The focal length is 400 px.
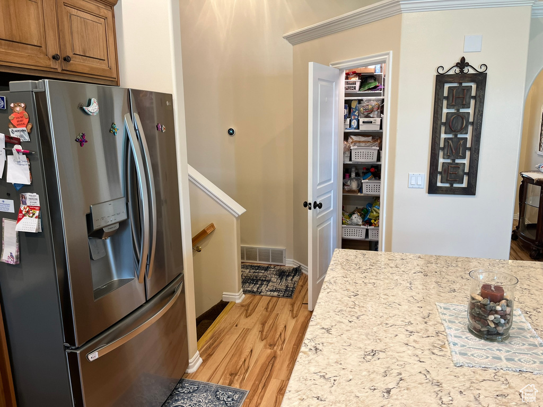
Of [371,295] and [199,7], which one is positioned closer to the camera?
[371,295]

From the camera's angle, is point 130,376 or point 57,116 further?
point 130,376

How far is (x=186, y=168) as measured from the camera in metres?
2.35

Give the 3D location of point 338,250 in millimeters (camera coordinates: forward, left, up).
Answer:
(2020, -341, -241)

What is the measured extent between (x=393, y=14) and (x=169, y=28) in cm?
164

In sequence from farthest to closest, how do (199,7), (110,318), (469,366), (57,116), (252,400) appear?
(199,7) → (252,400) → (110,318) → (57,116) → (469,366)

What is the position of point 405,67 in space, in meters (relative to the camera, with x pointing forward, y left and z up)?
(2.87, -0.97, 0.99)

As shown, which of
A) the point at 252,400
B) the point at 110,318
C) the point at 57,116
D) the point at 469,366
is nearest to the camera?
the point at 469,366

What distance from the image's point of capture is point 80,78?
6.57 ft

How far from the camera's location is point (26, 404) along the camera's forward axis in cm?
177

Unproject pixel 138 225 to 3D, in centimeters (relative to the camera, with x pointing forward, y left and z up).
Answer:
(186, 62, -10)

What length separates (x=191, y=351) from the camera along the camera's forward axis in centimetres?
254

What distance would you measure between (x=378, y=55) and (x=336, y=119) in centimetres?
69

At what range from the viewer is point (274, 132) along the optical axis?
4305 mm

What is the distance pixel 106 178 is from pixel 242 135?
113 inches

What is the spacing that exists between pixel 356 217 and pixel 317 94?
1795 mm

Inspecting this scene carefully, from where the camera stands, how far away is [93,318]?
1666 millimetres

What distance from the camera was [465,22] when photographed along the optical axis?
272 cm

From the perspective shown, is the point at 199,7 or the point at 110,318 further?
the point at 199,7

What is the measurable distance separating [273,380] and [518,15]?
2871 mm

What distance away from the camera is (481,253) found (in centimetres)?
302

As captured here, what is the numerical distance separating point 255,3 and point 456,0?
211 cm

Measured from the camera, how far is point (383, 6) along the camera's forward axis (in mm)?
2840
